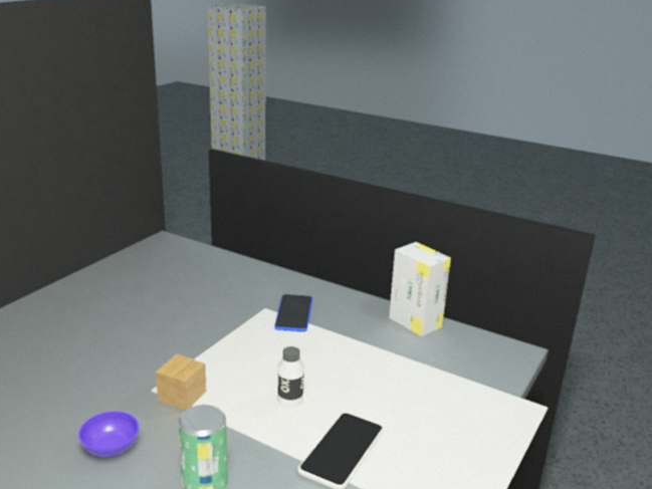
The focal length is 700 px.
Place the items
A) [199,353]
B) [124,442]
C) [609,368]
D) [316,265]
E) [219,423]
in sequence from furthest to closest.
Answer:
[609,368], [316,265], [199,353], [124,442], [219,423]

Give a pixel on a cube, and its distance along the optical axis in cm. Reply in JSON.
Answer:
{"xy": [181, 382], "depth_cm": 113.9}

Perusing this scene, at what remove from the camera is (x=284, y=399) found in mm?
1175

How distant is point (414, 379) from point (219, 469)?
1.427 ft

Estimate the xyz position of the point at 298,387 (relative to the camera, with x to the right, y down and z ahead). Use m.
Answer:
(-0.045, 0.239, 1.169)

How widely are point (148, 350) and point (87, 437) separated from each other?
0.27m

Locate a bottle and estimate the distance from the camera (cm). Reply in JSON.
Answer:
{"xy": [290, 378], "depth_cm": 115.5}

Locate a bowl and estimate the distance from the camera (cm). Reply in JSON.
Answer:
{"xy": [109, 433], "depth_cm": 109.6}

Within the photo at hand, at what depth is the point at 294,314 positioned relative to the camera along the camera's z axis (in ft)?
4.74

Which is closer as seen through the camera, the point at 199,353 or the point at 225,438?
the point at 225,438

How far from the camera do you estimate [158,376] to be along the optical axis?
3.796ft

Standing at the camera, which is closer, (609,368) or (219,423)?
(219,423)

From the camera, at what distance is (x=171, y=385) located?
1.15 metres

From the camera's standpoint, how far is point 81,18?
4.718ft

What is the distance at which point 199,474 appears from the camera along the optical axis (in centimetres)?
96.2

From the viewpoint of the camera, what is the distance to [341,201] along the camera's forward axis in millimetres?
1778

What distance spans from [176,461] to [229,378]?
222 mm

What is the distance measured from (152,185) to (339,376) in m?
0.77

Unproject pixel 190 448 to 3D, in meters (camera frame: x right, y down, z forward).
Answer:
(-0.185, 0.278, 0.946)

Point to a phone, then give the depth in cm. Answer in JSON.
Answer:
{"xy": [293, 313], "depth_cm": 144.7}

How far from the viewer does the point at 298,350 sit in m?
1.16
